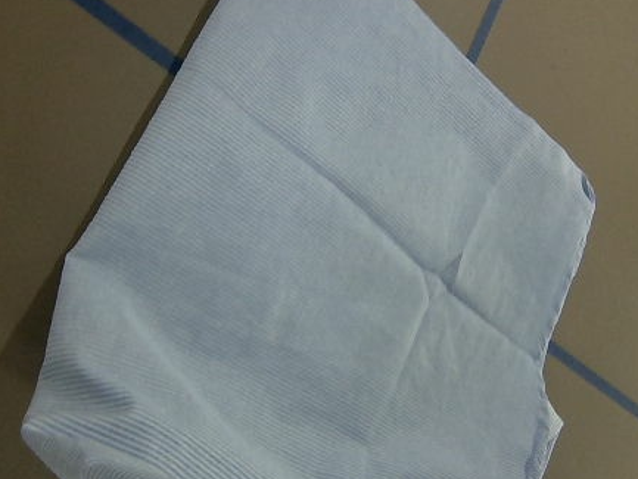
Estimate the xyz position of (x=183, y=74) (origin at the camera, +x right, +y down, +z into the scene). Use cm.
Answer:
(-7.1, -8.6, 36.3)

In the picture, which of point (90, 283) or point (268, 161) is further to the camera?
point (268, 161)

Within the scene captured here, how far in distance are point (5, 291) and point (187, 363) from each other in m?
0.097

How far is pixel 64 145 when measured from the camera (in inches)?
13.20

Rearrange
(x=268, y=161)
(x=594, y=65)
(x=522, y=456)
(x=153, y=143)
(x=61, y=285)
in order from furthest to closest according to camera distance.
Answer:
(x=594, y=65) → (x=522, y=456) → (x=268, y=161) → (x=153, y=143) → (x=61, y=285)

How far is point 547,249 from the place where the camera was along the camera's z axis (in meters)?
0.517

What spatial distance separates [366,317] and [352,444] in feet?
0.260

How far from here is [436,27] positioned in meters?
0.460

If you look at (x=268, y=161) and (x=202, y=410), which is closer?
(x=202, y=410)

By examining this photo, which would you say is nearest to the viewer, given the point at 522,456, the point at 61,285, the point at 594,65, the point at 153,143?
the point at 61,285

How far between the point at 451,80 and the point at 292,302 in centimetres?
19.2

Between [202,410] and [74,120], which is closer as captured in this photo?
[74,120]

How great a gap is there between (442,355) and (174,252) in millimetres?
201

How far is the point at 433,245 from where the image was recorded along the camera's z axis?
45.6cm

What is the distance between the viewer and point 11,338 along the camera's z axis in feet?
1.052

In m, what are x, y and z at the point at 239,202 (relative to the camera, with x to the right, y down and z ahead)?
(-0.044, -0.020, 0.380)

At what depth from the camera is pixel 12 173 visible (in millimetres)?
323

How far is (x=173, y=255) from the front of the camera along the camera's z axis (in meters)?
0.359

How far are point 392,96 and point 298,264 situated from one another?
127 mm

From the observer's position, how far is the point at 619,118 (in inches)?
22.75

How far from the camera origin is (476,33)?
1.590ft

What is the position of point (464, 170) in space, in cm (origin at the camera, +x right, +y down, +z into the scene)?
(10.1, -4.8, 47.4)

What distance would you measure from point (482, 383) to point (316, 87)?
0.236 metres
